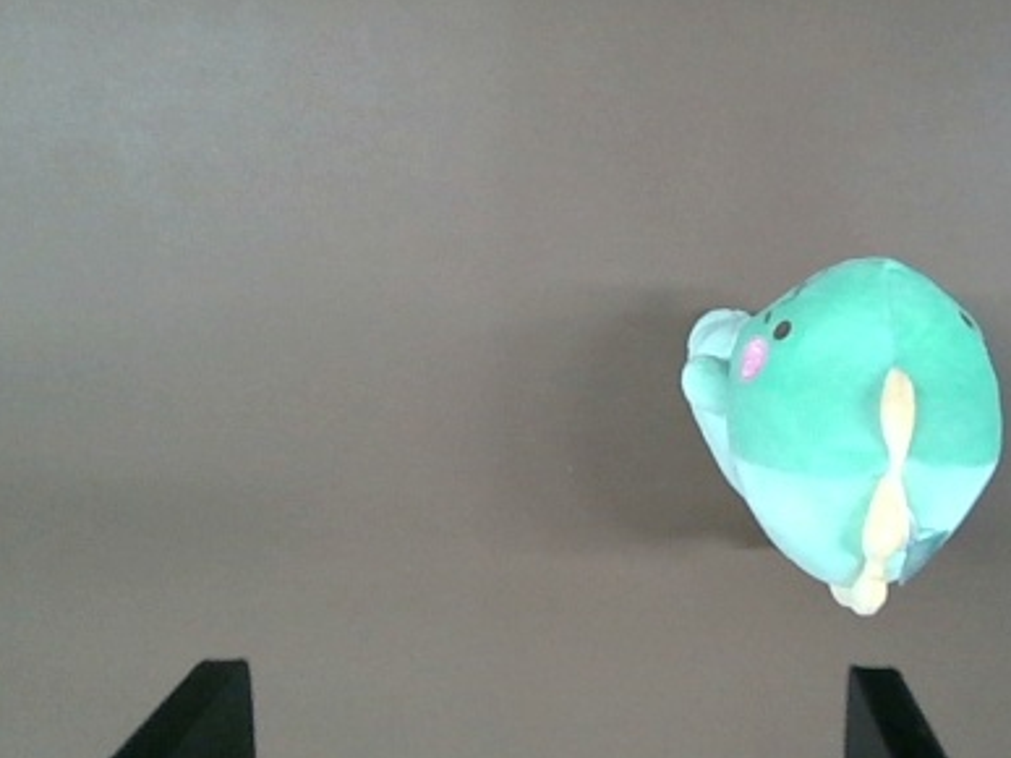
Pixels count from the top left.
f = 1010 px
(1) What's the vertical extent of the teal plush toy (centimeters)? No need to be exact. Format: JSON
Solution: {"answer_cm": 18}
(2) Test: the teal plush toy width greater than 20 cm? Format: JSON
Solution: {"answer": false}
